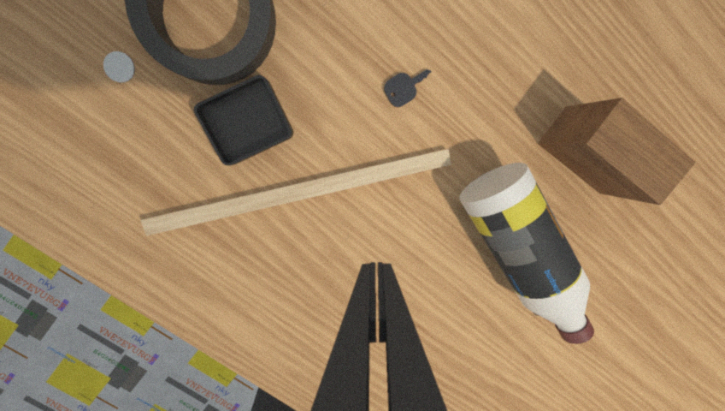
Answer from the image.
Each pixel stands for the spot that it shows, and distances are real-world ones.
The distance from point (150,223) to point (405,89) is 25.9 centimeters.
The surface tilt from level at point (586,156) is 90 degrees.
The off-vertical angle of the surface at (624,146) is 90 degrees.
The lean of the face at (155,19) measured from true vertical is 1 degree.
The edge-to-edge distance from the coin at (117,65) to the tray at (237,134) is 5.9 centimeters.
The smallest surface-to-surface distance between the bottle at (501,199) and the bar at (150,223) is 2.7 centimeters.
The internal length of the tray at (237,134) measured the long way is 6.2 centimeters.
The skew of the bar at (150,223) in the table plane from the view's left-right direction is 13 degrees.
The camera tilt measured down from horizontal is 78 degrees.
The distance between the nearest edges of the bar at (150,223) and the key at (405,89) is 4.6 centimeters.
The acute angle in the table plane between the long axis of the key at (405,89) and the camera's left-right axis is 31 degrees.
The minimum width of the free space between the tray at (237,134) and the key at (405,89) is 8.9 centimeters.
